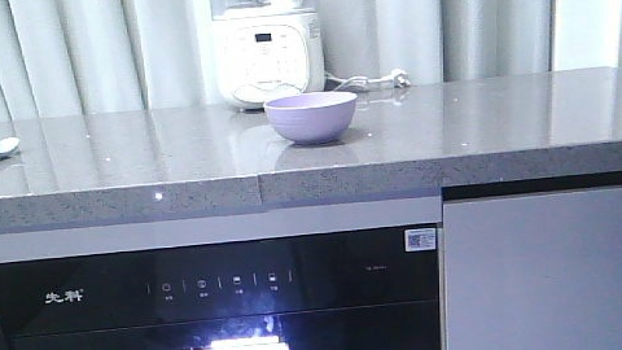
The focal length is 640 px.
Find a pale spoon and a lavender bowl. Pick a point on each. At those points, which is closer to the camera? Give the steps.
Pale spoon: pixel (7, 145), depth: about 102.4 cm
Lavender bowl: pixel (310, 116), depth: about 86.7 cm
Depths: 86.7 < 102.4
Answer: lavender bowl
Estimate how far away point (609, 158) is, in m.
0.789
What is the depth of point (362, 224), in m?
0.831
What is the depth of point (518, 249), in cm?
84.4
